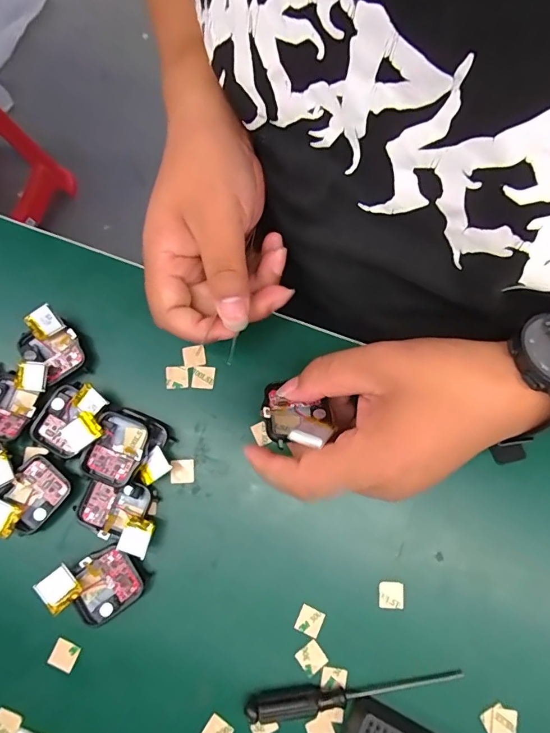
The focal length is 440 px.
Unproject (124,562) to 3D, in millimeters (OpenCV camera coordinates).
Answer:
(-94, 122, 273)

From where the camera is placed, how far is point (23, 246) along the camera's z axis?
324 millimetres

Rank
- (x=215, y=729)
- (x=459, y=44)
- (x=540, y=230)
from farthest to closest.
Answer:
(x=215, y=729)
(x=540, y=230)
(x=459, y=44)

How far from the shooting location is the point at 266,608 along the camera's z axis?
0.278 m

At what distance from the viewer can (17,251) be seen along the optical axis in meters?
0.324

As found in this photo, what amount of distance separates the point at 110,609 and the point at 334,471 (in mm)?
172

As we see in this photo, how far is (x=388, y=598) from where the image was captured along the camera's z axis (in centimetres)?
28.0

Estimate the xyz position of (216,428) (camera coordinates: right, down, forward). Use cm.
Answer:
(-4.0, 4.3, 30.2)

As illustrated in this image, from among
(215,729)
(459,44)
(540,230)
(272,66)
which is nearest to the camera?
(459,44)

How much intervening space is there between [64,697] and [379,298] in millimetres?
321

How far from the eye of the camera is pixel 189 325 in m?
0.256

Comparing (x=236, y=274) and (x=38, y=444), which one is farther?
(x=38, y=444)

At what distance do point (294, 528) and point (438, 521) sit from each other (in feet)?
0.315

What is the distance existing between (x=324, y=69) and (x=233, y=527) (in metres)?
0.267

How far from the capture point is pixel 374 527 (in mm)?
293

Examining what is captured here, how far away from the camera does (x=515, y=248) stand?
202 mm

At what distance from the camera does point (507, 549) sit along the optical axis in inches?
11.34

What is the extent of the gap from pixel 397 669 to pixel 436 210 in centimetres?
27.3

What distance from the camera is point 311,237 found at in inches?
11.32

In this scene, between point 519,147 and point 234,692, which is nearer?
point 519,147

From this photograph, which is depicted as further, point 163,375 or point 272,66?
point 163,375

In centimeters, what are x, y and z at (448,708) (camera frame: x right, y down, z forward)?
(10.7, 21.1, 26.9)

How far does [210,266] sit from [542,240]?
164 millimetres
